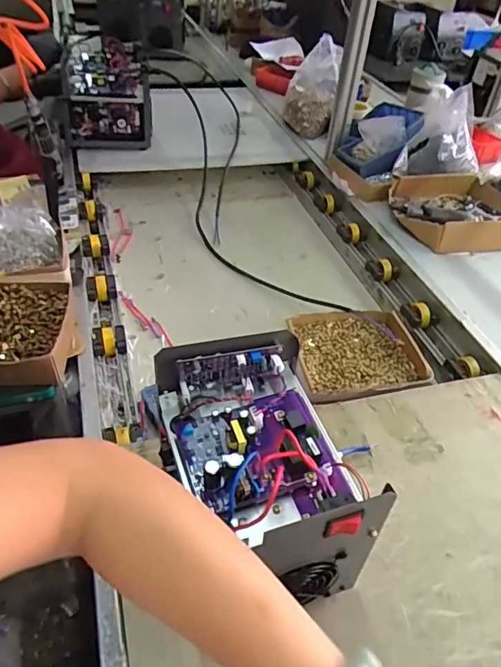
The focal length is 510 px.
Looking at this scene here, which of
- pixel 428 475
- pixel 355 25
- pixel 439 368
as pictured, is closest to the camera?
pixel 428 475

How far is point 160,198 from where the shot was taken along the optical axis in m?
1.437

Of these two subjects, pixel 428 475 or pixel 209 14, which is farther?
pixel 209 14

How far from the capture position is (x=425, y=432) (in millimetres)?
699

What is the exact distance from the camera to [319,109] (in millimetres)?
1399

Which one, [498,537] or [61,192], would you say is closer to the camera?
[498,537]

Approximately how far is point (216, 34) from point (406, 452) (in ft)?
7.861

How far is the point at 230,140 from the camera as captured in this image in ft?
4.705

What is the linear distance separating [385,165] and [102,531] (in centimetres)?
112.8

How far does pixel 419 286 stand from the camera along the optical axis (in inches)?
40.45

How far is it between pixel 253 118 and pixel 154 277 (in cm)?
88.3

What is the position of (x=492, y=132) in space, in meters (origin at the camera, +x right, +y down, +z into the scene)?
(0.594, -0.494, 1.255)

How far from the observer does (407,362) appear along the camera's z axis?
2.850 feet

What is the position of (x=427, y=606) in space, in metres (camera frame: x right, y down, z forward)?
(0.183, 0.282, 0.528)

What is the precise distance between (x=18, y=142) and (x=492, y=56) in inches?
60.45

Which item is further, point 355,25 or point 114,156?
point 114,156

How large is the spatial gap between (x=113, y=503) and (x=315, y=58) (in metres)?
1.463

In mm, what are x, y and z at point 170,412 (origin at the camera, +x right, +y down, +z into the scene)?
(-85, 84, 545)

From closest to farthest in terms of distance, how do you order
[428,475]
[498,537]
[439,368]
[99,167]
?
[498,537] → [428,475] → [439,368] → [99,167]

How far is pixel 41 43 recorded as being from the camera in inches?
49.42

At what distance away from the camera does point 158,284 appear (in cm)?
108.0

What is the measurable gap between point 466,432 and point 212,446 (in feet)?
1.307

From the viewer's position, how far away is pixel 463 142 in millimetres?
1171
